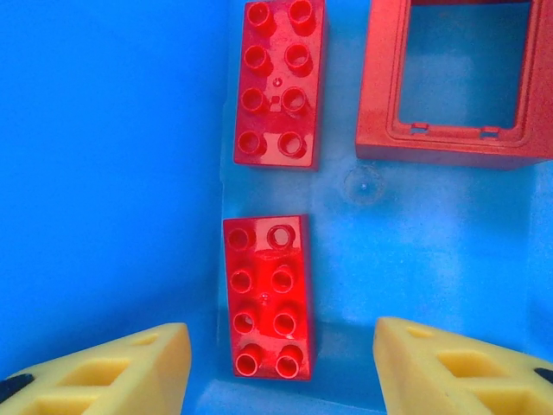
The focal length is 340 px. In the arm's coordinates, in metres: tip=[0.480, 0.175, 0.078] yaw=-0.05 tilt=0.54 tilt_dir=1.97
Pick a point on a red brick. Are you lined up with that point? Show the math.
Red brick: pixel (266, 298)
Spot straight below the gripper: (305, 303)
Gap right in the picture: about -0.015 m
Gap up in the picture: about 0.002 m
Picture right, in the arm's axes = (cos(yaw), sin(yaw)) = (cos(-0.05), sin(-0.05)) = (0.999, -0.050)
Picture up, in the arm's axes = (-sin(yaw), cos(yaw)) = (0.050, 0.999)
Move = gap right * picture right + gap up * picture up = -0.015 * (0.999, -0.050) + 0.002 * (0.050, 0.999) = (-0.015, 0.003) m
Goal = tip + move = (0.480, 0.175) + (-0.015, 0.003) = (0.465, 0.178) m
Distance to move = sqrt((-0.015)^2 + 0.003^2) = 0.015 m
Lined up (within 0.02 m)? 0.015 < 0.02, so yes
